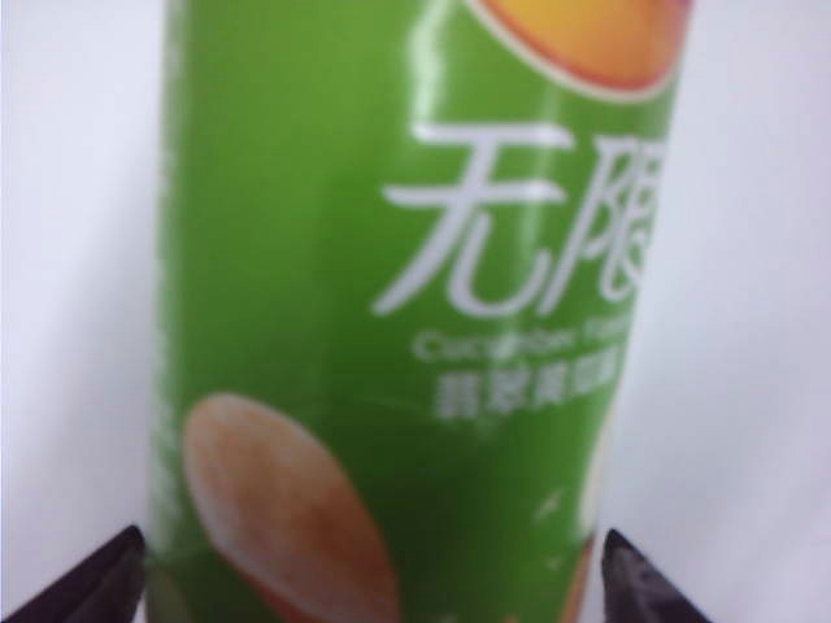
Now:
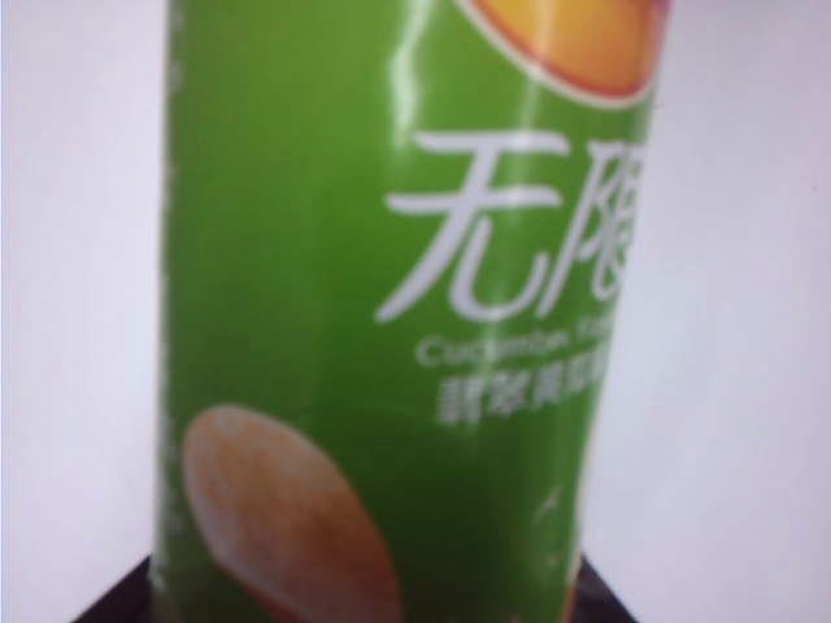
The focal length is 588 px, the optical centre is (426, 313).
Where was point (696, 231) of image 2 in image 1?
out of view
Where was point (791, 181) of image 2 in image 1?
out of view
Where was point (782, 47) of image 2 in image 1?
out of view
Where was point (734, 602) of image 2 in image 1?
out of view
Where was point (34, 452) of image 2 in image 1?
out of view
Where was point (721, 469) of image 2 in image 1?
out of view
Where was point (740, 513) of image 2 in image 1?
out of view
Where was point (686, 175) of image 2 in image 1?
out of view
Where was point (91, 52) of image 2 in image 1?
out of view
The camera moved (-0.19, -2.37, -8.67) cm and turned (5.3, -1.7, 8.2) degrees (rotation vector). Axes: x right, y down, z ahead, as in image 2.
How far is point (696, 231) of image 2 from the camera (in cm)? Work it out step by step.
Same point in image 1: out of view, so can't triangulate
Depth ≈ 19.9 cm
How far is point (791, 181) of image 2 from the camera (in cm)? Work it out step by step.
Same point in image 1: out of view, so can't triangulate
Depth ≈ 19.6 cm
